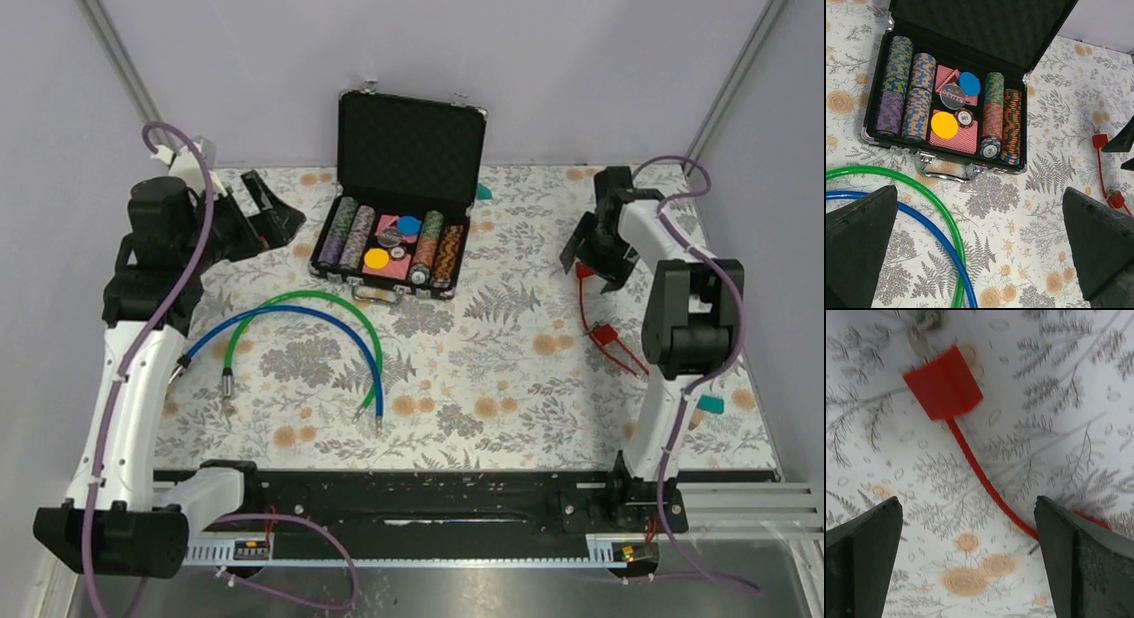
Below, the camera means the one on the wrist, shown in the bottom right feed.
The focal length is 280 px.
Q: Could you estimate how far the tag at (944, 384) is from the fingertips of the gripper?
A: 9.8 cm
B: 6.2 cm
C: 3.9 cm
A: B
